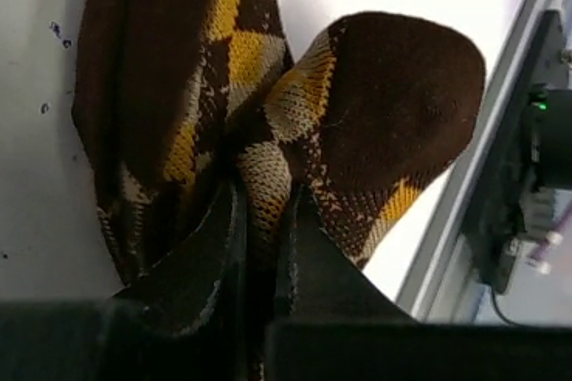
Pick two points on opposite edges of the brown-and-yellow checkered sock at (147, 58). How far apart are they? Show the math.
Physical size ≈ 4.3 cm
Edge pixels: (83, 21), (242, 114)
Size in the image = √((242 − 83)² + (114 − 21)²) = 184 px
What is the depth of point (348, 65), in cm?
14.6
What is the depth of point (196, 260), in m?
0.094
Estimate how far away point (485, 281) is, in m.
0.342
